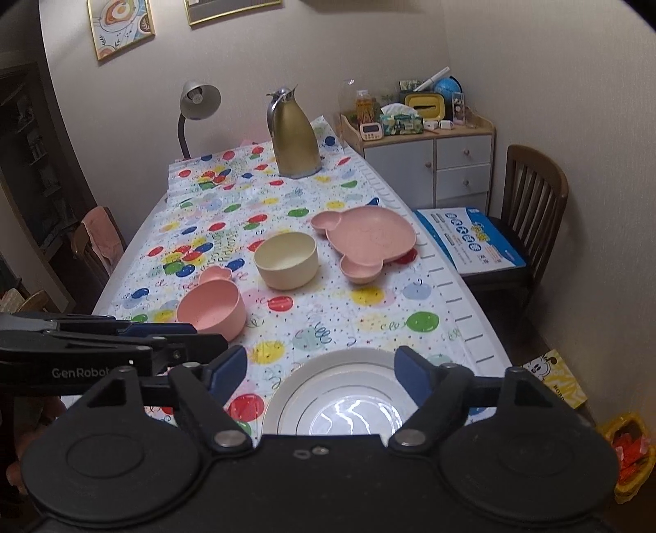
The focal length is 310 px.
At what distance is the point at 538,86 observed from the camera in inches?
26.08

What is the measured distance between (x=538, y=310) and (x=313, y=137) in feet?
3.57

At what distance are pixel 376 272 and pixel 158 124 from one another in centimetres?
119.0

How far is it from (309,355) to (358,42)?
4.130ft

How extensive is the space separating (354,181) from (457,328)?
53.3 centimetres

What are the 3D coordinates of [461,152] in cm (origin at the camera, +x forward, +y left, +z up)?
(104.7, -55.1, 50.1)

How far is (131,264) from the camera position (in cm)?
69.6

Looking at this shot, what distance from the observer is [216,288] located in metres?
0.49

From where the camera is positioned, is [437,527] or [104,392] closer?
[437,527]

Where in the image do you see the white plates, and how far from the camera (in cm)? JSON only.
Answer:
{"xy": [348, 394], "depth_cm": 33.9}

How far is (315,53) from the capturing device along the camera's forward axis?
39.77 inches

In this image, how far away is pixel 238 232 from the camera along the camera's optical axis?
698 mm

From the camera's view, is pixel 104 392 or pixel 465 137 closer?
pixel 104 392

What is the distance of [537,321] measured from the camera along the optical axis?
1.04 meters

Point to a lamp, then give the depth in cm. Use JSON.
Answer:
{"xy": [196, 102], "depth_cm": 81.8}

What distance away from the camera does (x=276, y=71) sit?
3.400ft

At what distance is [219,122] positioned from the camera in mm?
1127

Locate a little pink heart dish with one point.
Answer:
(213, 274)

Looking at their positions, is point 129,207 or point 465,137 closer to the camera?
point 465,137

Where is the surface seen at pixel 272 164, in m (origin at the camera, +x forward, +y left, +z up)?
(0.998, 0.171, 0.395)
